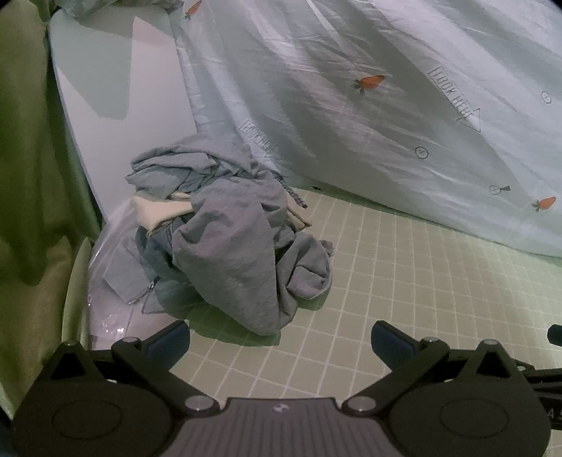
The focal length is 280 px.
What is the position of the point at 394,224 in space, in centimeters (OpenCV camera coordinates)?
(26.4, -1.1, 59.3)

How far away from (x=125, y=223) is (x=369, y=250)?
514 mm

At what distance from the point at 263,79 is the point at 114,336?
0.646 meters

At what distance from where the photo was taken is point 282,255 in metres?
0.416

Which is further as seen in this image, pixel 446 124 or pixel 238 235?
pixel 446 124

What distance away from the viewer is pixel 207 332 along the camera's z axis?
0.367 meters

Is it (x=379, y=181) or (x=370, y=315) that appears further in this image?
(x=379, y=181)

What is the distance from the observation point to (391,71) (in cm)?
44.8

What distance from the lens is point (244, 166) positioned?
441mm

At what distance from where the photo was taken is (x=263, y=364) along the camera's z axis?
321 mm

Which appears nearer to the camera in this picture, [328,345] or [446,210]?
[328,345]

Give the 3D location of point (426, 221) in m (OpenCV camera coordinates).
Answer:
(0.360, -0.022, 0.601)

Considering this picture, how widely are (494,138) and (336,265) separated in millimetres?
428

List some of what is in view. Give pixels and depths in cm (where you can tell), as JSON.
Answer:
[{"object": "pale blue quilt", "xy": [391, 99], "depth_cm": 48.4}, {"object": "green checked sheet", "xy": [409, 284], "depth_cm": 43.4}, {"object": "green curtain", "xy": [19, 155]}]

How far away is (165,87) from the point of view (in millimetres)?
683

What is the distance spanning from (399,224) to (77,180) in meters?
0.733

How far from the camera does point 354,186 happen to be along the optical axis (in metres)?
0.661

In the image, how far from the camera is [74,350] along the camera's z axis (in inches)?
2.58
